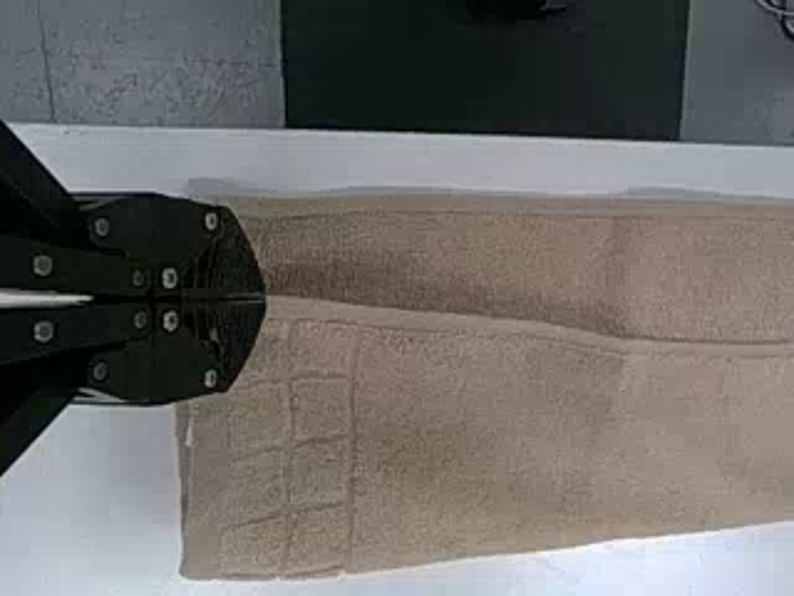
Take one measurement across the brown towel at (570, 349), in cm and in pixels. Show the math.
Physical size ≈ 20.2 cm
Endpoints: (570, 202), (570, 545)
Size in the image = 545 - 202 = 343 px
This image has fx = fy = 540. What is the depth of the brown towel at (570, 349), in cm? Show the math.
Distance from the camera = focal length · physical size / size in the image = 540 · 20.2 / 343 = 31.8 cm
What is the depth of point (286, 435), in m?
0.260
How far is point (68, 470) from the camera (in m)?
0.240
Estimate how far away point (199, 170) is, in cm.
23.7
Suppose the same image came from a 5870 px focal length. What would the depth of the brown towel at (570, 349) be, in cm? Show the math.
Distance from the camera = focal length · physical size / size in the image = 5870 · 20.2 / 343 = 345.7 cm
